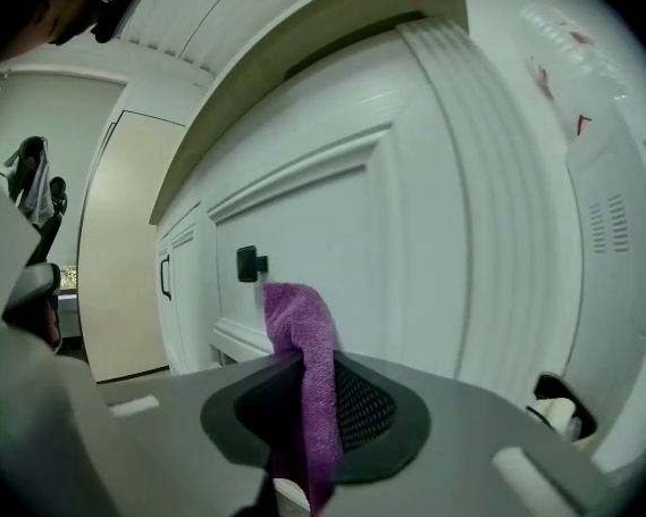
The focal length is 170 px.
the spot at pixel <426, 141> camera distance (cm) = 7.7
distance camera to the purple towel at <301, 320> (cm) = 10.5
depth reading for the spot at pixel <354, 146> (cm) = 9.8
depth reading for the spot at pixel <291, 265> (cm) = 13.4
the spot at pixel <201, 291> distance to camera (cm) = 23.1
